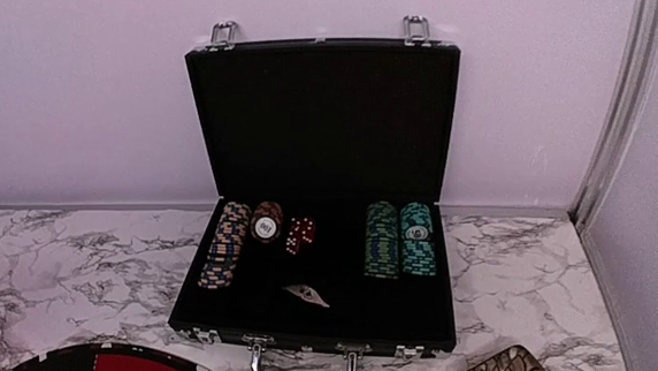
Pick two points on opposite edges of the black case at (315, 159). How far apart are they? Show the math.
Real span ≈ 31.7 cm
Edges: (312, 349), (317, 40)
Span in the image = √((317 − 312)² + (349 − 40)²) = 309 px
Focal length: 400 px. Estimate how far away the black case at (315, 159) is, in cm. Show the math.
Depth = focal length × real span ÷ span in the image = 400 × 31.7 ÷ 309 = 41.0 cm
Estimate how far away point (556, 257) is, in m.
0.436
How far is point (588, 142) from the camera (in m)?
0.430
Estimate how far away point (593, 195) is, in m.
0.462
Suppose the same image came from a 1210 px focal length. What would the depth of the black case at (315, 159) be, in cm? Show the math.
Depth = focal length × real span ÷ span in the image = 1210 × 31.7 ÷ 309 = 124.1 cm
